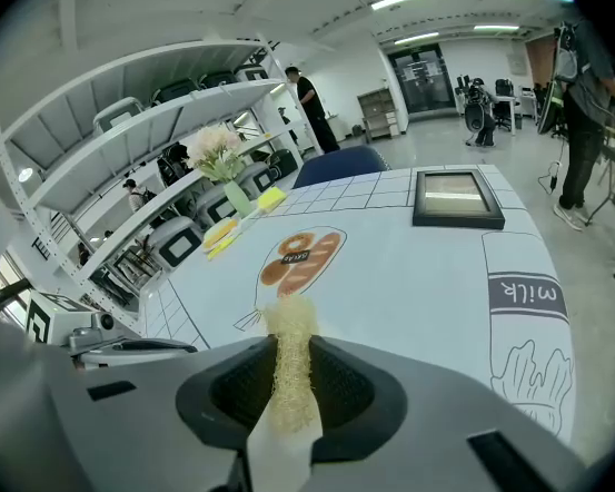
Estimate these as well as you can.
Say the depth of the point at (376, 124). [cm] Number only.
365.6

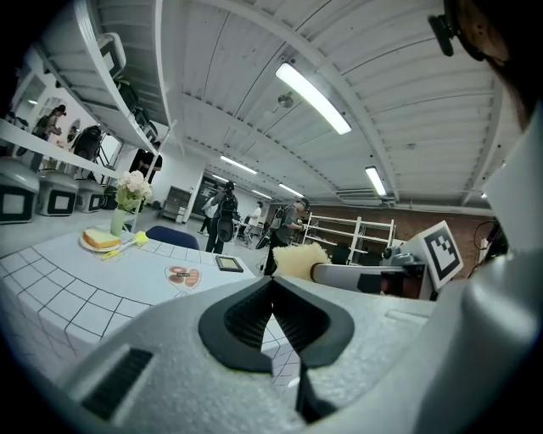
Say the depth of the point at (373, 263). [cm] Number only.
259.0

